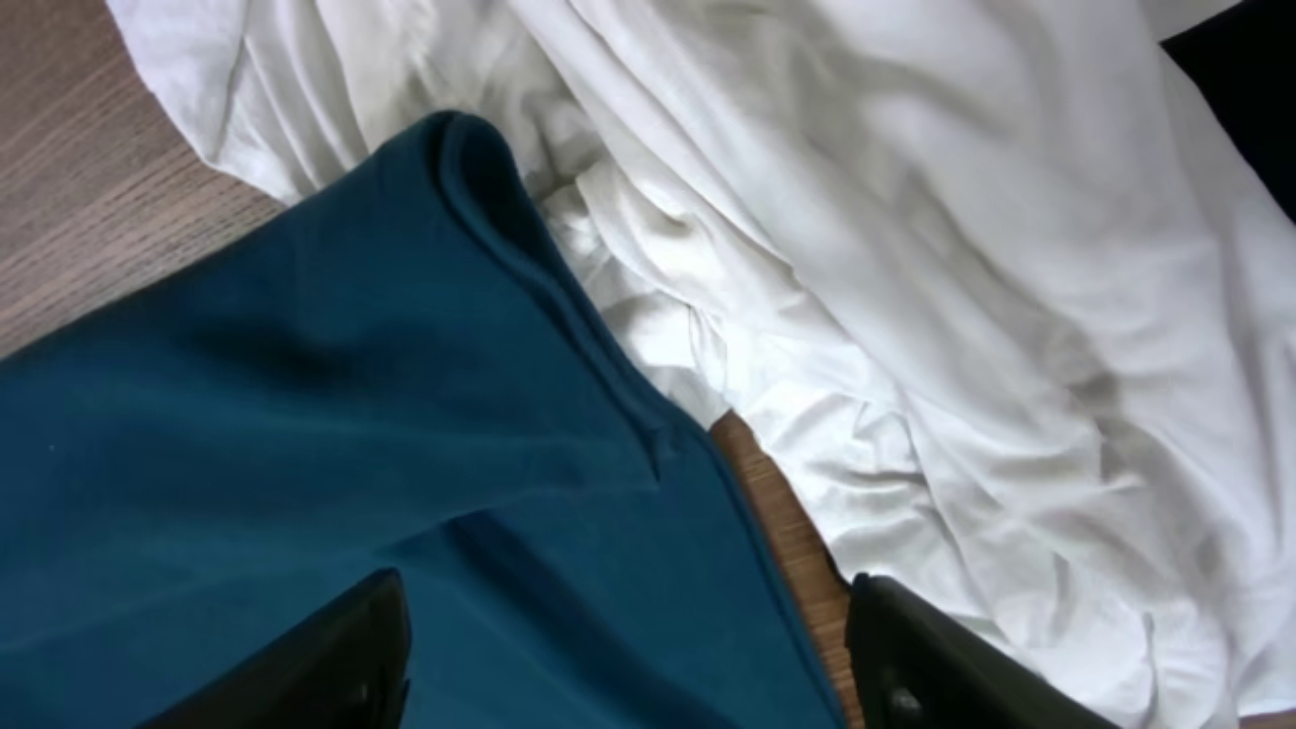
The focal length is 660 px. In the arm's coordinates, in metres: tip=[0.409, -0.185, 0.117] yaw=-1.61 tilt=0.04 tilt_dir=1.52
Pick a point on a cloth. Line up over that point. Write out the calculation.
Cloth: pixel (920, 225)
Where the gripper would land: (659, 329)
Error right in the picture ≈ 0.064 m
Error up in the picture ≈ 0.036 m
Picture right, in the arm's axes = (cos(yaw), sin(yaw)) = (cos(-1.61), sin(-1.61)) = (-0.039, -0.999)
Picture up, in the arm's axes = (-sin(yaw), cos(yaw)) = (0.999, -0.039)
Move = error right × picture right + error up × picture up = 0.064 × (-0.039, -0.999) + 0.036 × (0.999, -0.039) = (0.033, -0.065) m
Goal = tip + move = (0.409, -0.185) + (0.033, -0.065) = (0.442, -0.250) m
Distance to move = √(0.033² + (-0.065)²) = 0.073 m
Lined up before the move (within 0.02 m)? 0.073 ≥ 0.02, so no
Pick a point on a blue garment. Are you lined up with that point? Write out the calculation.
Blue garment: pixel (353, 406)
Where the gripper would land: (659, 329)
Error right in the picture ≈ -0.101 m
Error up in the picture ≈ -0.031 m
Picture right, in the arm's axes = (cos(yaw), sin(yaw)) = (cos(-1.61), sin(-1.61)) = (-0.039, -0.999)
Picture up, in the arm's axes = (-sin(yaw), cos(yaw)) = (0.999, -0.039)
Move = error right × picture right + error up × picture up = -0.101 × (-0.039, -0.999) + (-0.031) × (0.999, -0.039) = (-0.027, 0.102) m
Goal = tip + move = (0.409, -0.185) + (-0.027, 0.102) = (0.382, -0.083) m
Distance to move = √((-0.027)² + 0.102²) = 0.106 m
Lined up (within 0.02 m)? 0.106 ≥ 0.02, so no
